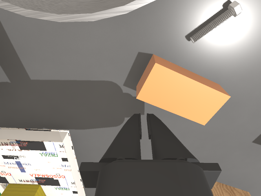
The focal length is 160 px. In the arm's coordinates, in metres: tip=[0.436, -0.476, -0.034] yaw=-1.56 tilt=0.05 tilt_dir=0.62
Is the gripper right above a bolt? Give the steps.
Bolt: at (230, 12)
Where the gripper would land: (143, 104)
Error right in the picture ≈ 0.061 m
Error up in the picture ≈ 0.086 m
Picture right, in the arm's axes = (cos(yaw), sin(yaw)) = (cos(-1.56), sin(-1.56)) = (0.011, -1.000)
Picture up, in the arm's axes = (-sin(yaw), cos(yaw)) = (1.000, 0.011)
Move = error right × picture right + error up × picture up = 0.061 × (0.011, -1.000) + 0.086 × (1.000, 0.011) = (0.087, -0.060) m
New position = tip + move = (0.436, -0.476) + (0.087, -0.060) = (0.523, -0.536) m
Length of the move = √(0.087² + (-0.060)²) = 0.106 m
Lined up (within 0.02 m)? 0.106 ≥ 0.02, so no
